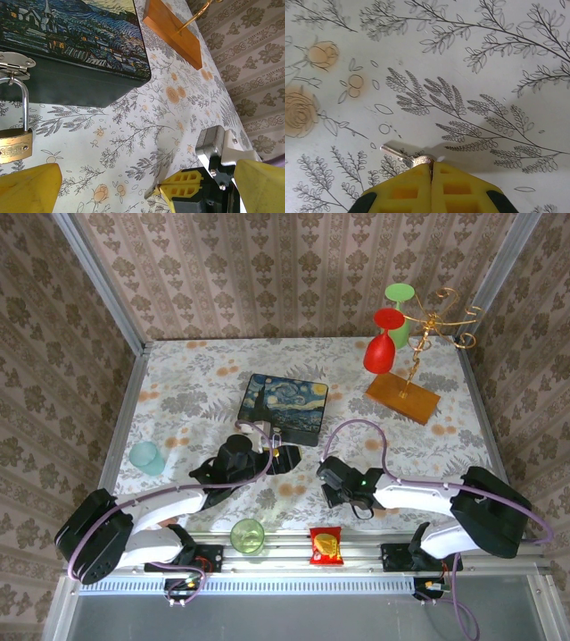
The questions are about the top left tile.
- the small brass padlock located at (15, 148) left/right of gripper: left
- the hasp located at (13, 65) left/right of gripper: left
- the small brass padlock located at (15, 148) forward distance from tips along the gripper's axis: 4.2 cm
- the hasp located at (13, 65) forward distance from tips along the gripper's axis: 4.3 cm
